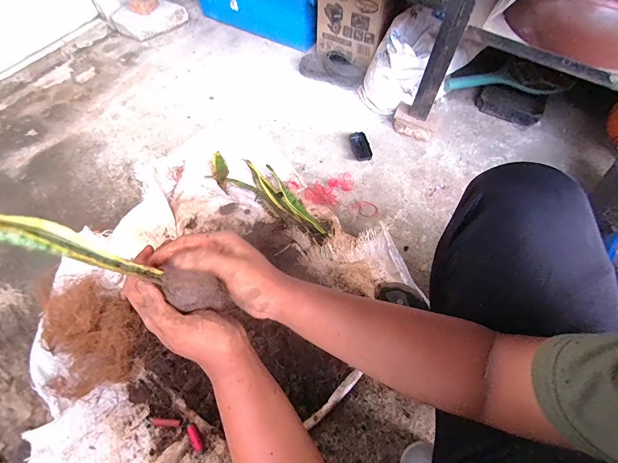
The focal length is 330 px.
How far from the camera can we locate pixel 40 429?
0.652 m

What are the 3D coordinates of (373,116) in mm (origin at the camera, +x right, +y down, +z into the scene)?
(212, -379, 1077)

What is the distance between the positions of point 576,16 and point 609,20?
0.191 feet

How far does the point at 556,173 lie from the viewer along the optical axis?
1.230 ft

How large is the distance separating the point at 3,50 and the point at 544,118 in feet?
5.888

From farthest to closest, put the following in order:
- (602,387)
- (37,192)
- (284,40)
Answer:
(284,40) > (37,192) > (602,387)

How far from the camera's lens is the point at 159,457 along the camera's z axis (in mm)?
643

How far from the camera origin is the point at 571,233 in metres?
0.351

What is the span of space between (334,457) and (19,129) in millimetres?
1321

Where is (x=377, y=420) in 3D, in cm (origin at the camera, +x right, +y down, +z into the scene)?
(14.0, 38.9, 67.3)

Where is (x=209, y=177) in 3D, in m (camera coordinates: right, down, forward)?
(-0.297, -0.162, 0.974)

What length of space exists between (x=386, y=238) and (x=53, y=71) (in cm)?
133.9

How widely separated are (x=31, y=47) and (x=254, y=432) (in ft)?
5.023

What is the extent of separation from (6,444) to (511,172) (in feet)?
3.300

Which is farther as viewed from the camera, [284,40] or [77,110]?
[284,40]

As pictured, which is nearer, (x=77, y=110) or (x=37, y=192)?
(x=37, y=192)

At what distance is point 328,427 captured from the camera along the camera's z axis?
663 millimetres

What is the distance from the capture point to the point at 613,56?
28.79 inches

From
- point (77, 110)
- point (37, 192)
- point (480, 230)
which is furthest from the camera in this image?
point (77, 110)

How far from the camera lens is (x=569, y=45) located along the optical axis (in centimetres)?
74.2

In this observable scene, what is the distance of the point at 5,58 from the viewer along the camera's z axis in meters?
1.140

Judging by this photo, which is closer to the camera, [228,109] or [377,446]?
[377,446]

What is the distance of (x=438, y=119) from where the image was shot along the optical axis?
1.010 m
